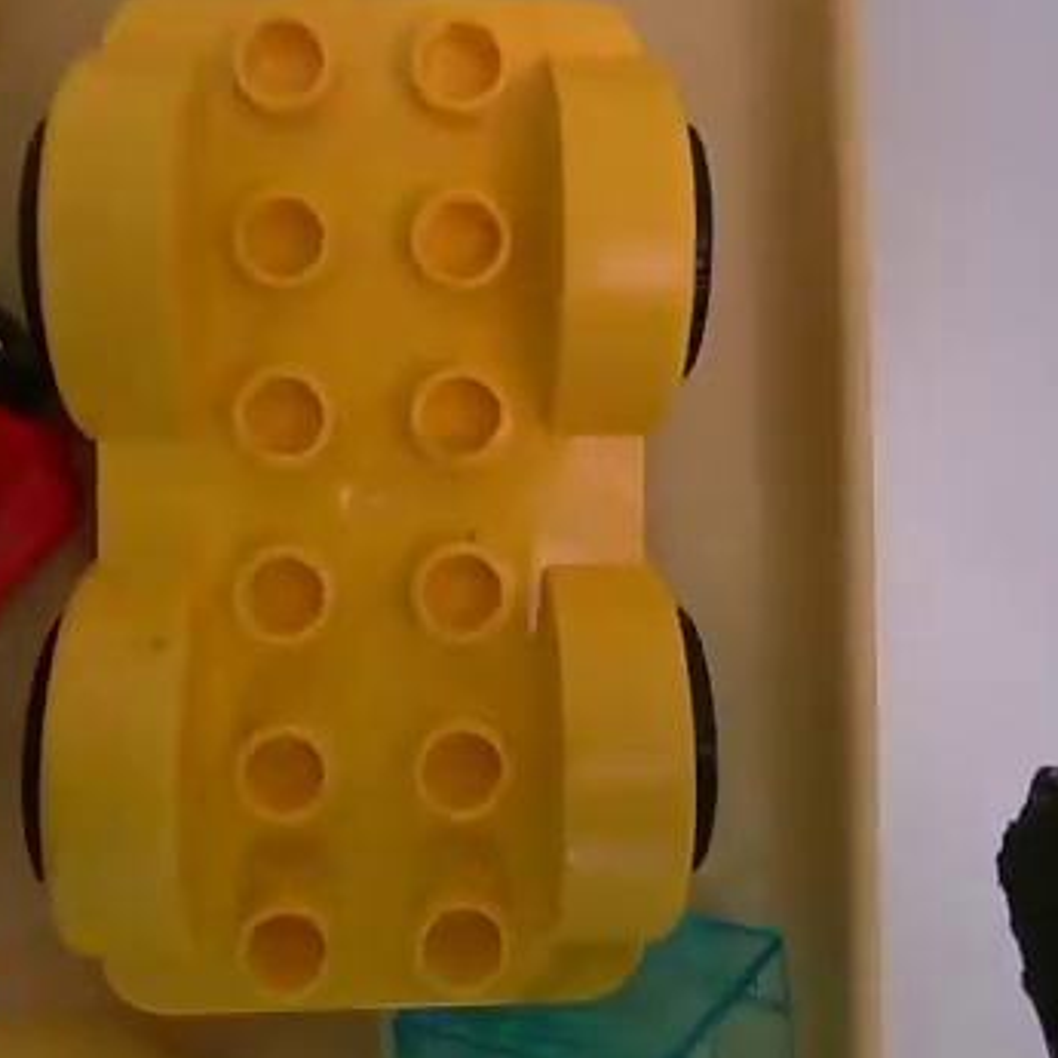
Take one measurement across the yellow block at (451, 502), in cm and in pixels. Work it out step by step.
True size ≈ 5.0 cm
Opposite edges: (99, 502), (642, 502)
Size in pixels = 642 - 99 = 543 px
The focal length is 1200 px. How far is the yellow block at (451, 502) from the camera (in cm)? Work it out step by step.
Distance = focal length × true size / size in pixels = 1200 × 5.0 / 543 = 11.0 cm
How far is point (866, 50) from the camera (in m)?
0.137
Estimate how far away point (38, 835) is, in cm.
10.4
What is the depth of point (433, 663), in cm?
10.9
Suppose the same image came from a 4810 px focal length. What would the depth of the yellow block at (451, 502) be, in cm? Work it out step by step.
Distance = focal length × true size / size in pixels = 4810 × 5.0 / 543 = 44.3 cm
